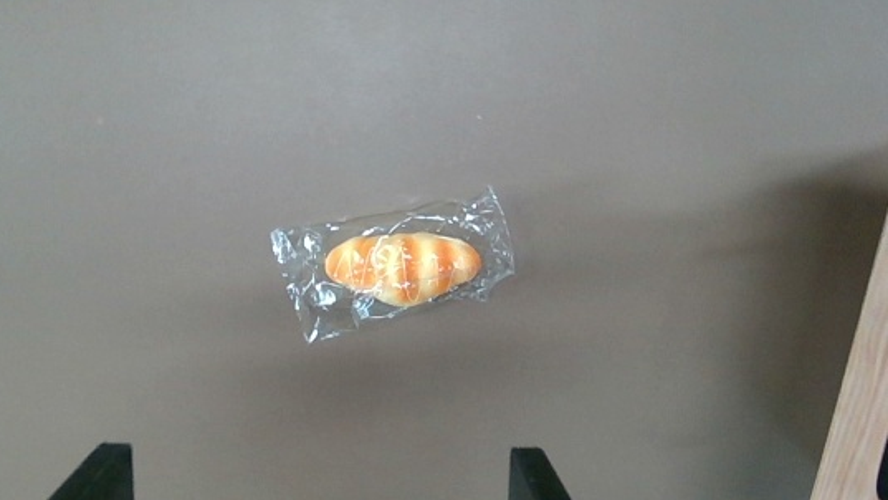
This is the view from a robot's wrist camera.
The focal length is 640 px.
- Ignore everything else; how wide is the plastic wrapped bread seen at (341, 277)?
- ~8.8 centimeters
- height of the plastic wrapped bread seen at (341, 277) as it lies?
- ~3.0 centimeters
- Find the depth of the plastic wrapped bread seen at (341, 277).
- ~55.8 centimeters
